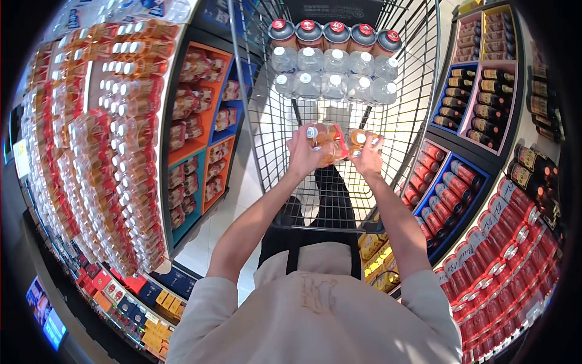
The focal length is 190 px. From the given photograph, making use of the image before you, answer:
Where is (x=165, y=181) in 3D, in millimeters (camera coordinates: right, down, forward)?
(-466, -3, 599)

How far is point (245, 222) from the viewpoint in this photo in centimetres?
36.1

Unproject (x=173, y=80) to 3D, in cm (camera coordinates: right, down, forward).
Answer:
(-34.5, -30.6, 41.7)

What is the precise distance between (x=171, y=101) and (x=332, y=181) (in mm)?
1010

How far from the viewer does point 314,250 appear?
504 mm

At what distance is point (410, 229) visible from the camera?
30.5cm

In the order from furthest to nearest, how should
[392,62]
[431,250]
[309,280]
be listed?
[431,250] > [392,62] > [309,280]

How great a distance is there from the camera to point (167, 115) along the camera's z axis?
46.5cm

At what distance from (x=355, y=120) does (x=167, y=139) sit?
115.3 cm

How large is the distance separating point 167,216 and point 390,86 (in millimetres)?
961

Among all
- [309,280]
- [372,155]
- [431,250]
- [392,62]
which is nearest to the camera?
[309,280]

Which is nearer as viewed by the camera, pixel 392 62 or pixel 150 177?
pixel 392 62

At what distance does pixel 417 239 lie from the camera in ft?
0.942

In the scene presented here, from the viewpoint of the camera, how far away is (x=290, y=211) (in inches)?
38.82

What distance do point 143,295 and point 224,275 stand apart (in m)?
2.490

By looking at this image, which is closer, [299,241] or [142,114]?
[142,114]

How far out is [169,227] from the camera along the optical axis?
736 millimetres

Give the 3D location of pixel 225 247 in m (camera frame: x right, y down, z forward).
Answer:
(-0.124, 0.129, 0.337)

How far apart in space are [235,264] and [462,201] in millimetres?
912

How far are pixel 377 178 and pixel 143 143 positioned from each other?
0.687 meters

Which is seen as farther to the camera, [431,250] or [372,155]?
[431,250]

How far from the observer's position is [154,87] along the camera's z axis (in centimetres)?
37.9

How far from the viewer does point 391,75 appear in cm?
50.5
